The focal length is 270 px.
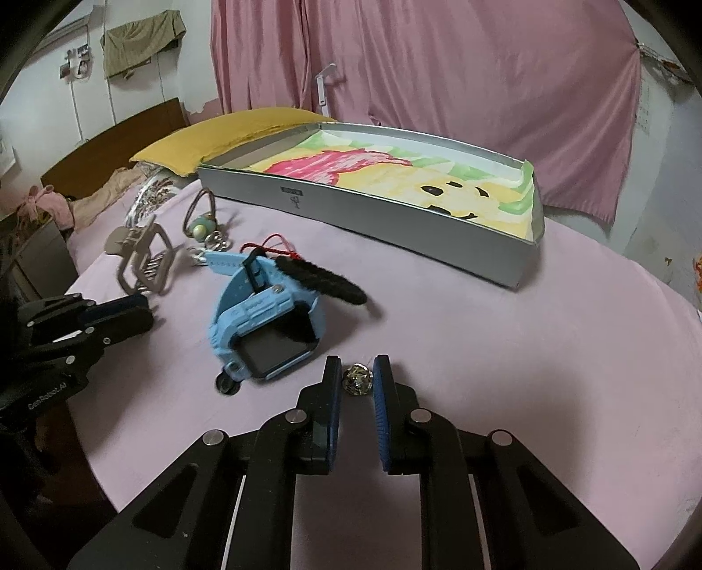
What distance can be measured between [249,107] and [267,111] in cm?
110.2

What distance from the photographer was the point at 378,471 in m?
0.096

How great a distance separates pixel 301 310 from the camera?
0.114 m

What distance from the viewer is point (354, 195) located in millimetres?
171

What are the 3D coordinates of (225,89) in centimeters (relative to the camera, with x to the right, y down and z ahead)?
(-92.2, -148.8, 135.2)

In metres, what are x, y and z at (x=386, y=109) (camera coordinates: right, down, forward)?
(0.168, -0.937, 1.117)

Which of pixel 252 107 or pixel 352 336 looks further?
pixel 252 107

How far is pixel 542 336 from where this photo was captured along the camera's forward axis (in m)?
0.136

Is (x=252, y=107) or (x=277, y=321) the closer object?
(x=277, y=321)

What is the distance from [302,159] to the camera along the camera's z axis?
33.0 cm

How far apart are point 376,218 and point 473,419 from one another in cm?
13.7

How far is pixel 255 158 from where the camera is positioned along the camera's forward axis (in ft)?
1.069

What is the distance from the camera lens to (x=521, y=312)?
15.0cm

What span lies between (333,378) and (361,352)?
0.136ft

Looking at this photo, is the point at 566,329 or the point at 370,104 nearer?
the point at 566,329

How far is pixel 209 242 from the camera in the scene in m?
0.202

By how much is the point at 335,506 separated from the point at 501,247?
0.159m
